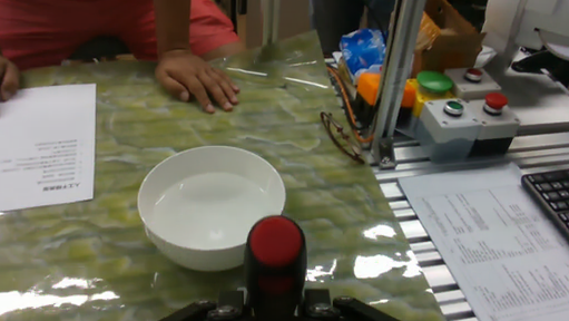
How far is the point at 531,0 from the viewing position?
2.801 ft

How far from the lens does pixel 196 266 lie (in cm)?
59.1

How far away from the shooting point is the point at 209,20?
3.535 feet

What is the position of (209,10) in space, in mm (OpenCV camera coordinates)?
(-163, -326, 1096)

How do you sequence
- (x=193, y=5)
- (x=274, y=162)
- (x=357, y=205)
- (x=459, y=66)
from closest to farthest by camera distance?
(x=357, y=205), (x=274, y=162), (x=459, y=66), (x=193, y=5)

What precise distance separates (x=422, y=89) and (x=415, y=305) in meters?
0.392

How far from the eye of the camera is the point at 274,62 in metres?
1.020

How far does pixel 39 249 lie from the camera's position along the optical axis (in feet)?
2.133

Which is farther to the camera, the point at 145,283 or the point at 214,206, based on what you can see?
the point at 214,206

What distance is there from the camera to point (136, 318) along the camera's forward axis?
586 millimetres

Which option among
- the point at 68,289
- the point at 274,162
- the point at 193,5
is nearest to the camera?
the point at 68,289

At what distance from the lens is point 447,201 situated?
0.766 metres

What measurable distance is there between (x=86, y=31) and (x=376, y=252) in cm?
79.9

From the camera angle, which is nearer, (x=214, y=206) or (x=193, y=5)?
(x=214, y=206)

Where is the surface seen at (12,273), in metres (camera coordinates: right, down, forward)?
(-0.333, 0.138, 0.620)

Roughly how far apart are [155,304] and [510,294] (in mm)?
443

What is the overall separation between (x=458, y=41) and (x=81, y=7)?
764 millimetres

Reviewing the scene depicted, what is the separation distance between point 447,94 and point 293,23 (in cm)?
92.9

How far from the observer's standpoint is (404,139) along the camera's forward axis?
0.874m

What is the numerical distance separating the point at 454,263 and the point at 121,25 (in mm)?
852

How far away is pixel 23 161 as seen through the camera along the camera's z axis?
0.768 metres

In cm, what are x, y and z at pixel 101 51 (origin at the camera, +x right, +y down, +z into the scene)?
(-40.5, -24.1, 111.8)
